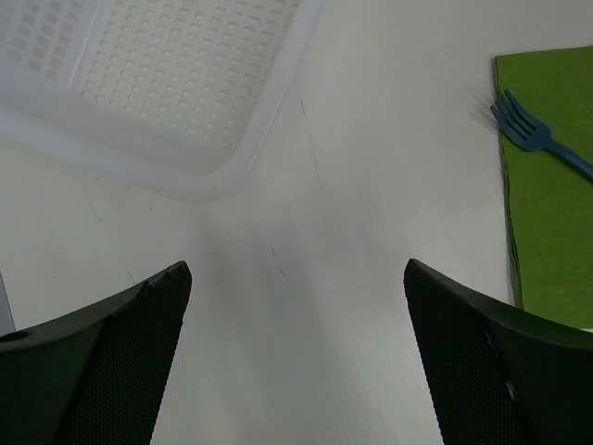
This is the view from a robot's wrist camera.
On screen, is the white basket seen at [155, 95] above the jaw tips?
Yes.
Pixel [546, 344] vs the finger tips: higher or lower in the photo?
Lower.
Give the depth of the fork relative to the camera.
Approx. 25.1 cm.
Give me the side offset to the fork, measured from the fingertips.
15.9 cm to the right.
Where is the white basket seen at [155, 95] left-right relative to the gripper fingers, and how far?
11.8 cm to the left.
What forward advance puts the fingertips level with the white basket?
Approx. 19.7 cm.
